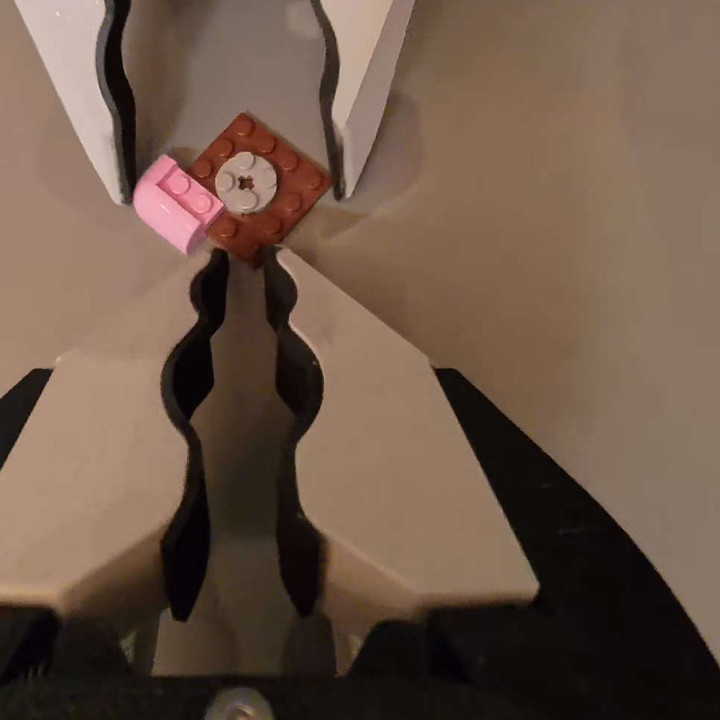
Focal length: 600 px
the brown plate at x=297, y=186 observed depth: 155 millimetres
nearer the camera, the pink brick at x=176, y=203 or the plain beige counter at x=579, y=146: the pink brick
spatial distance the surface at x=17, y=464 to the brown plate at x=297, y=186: 106 millimetres
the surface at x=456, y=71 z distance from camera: 168 millimetres
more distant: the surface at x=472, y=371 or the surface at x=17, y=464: the surface at x=472, y=371
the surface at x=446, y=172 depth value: 163 millimetres
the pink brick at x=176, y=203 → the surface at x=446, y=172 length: 72 millimetres
